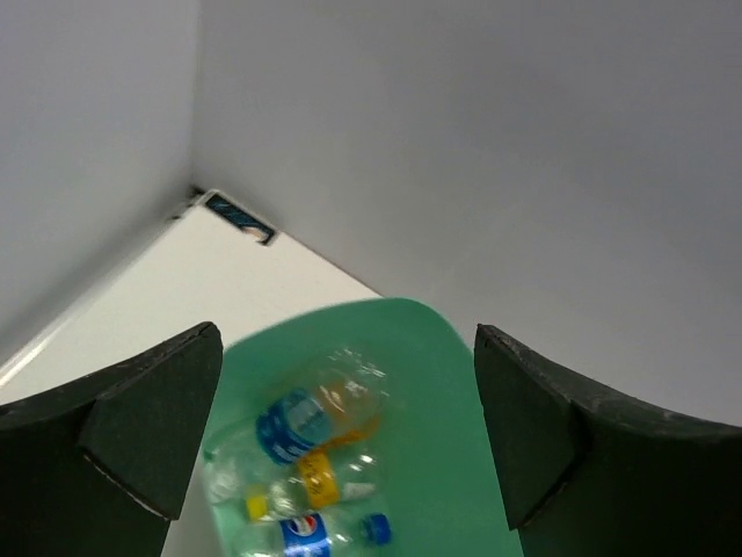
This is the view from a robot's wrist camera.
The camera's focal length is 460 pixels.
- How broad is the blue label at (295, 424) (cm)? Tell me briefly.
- 6.0 centimetres, roughly.
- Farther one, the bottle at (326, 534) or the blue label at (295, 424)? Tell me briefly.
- The bottle is deeper.
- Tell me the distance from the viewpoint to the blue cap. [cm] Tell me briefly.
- 47.5 centimetres, roughly.
